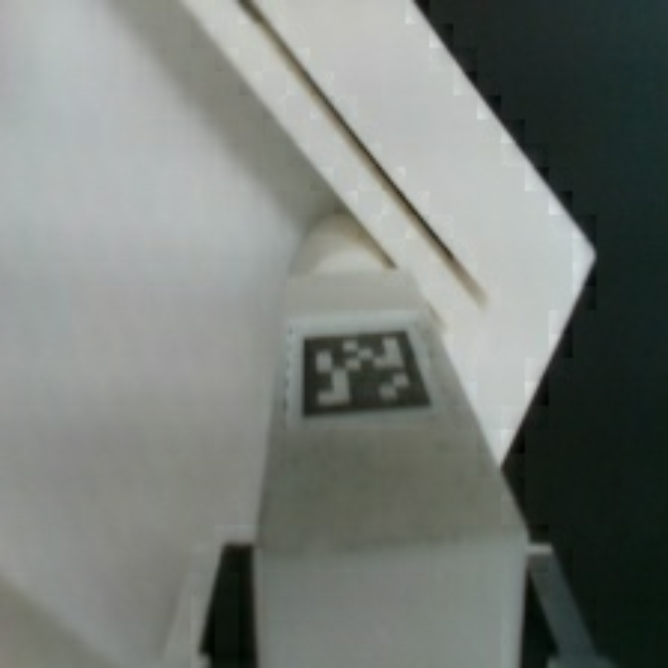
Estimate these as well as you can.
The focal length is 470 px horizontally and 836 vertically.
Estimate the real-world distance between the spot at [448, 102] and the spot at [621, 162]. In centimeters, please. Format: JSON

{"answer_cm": 6.9}

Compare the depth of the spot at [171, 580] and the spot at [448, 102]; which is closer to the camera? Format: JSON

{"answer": "spot at [448, 102]"}

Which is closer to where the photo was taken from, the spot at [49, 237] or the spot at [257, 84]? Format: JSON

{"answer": "spot at [257, 84]"}

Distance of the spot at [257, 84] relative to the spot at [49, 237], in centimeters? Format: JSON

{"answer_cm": 7.2}

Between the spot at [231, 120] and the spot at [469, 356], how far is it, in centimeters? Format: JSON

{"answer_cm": 7.5}

